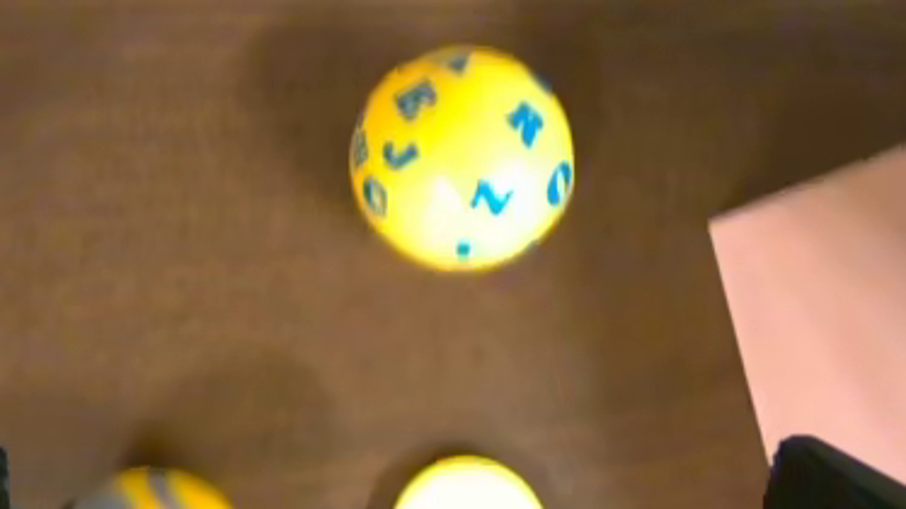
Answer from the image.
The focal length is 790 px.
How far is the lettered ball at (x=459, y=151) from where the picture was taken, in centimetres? Around 21.5 centimetres.
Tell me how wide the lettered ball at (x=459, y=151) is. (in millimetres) Maybe 65 millimetres.
